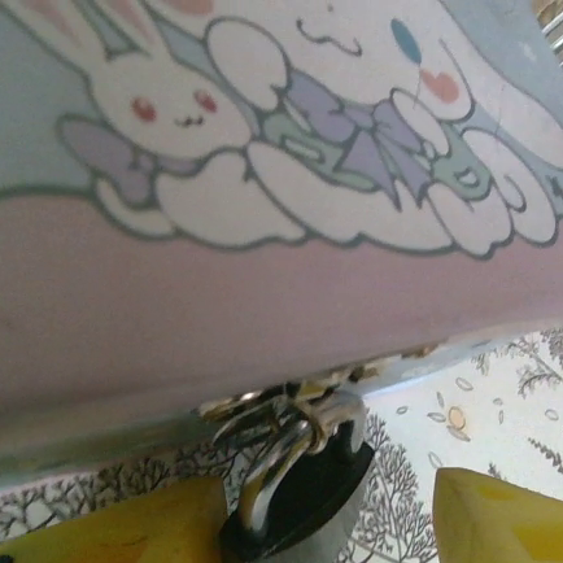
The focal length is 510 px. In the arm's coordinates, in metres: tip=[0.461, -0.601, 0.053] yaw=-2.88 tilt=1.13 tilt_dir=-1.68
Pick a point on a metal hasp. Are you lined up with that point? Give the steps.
Metal hasp: pixel (293, 407)
Spot straight below the gripper: (330, 497)
Offset right in the image ≈ -0.022 m
Offset up in the image ≈ 0.007 m
Image right, in the arm's axes = (cos(yaw), sin(yaw)) = (cos(-2.88), sin(-2.88)) = (-0.966, -0.259)
Image up, in the arm's axes = (-sin(yaw), cos(yaw)) = (0.259, -0.966)
Move = offset right × image right + offset up × image up = -0.022 × (-0.966, -0.259) + 0.007 × (0.259, -0.966) = (0.023, -0.001) m
Goal = tip + move = (0.461, -0.601) + (0.023, -0.001) = (0.484, -0.602) m
Length of the move = √(0.023² + (-0.001)²) = 0.023 m
Lined up (within 0.02 m)? 0.023 ≥ 0.02, so no
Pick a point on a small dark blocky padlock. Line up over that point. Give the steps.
Small dark blocky padlock: pixel (299, 511)
Spot straight below the gripper: (330, 497)
Offset right in the image ≈ -0.008 m
Offset up in the image ≈ -0.003 m
Image right, in the arm's axes = (cos(yaw), sin(yaw)) = (cos(-2.88), sin(-2.88)) = (-0.966, -0.259)
Image up, in the arm's axes = (-sin(yaw), cos(yaw)) = (0.259, -0.966)
Move = offset right × image right + offset up × image up = -0.008 × (-0.966, -0.259) + (-0.003) × (0.259, -0.966) = (0.007, 0.005) m
Goal = tip + move = (0.461, -0.601) + (0.007, 0.005) = (0.468, -0.596) m
Length of the move = √(0.007² + 0.005²) = 0.009 m
Already lined up (within 0.02 m)? 0.009 < 0.02, so yes
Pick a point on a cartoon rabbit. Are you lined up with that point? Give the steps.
Cartoon rabbit: pixel (171, 114)
Spot straight below the gripper: (330, 497)
Offset right in the image ≈ -0.054 m
Offset up in the image ≈ 0.018 m
Image right, in the arm's axes = (cos(yaw), sin(yaw)) = (cos(-2.88), sin(-2.88)) = (-0.966, -0.259)
Image up, in the arm's axes = (-sin(yaw), cos(yaw)) = (0.259, -0.966)
Move = offset right × image right + offset up × image up = -0.054 × (-0.966, -0.259) + 0.018 × (0.259, -0.966) = (0.057, -0.003) m
Goal = tip + move = (0.461, -0.601) + (0.057, -0.003) = (0.518, -0.604) m
Length of the move = √(0.057² + (-0.003)²) = 0.057 m
Lined up (within 0.02 m)? 0.057 ≥ 0.02, so no
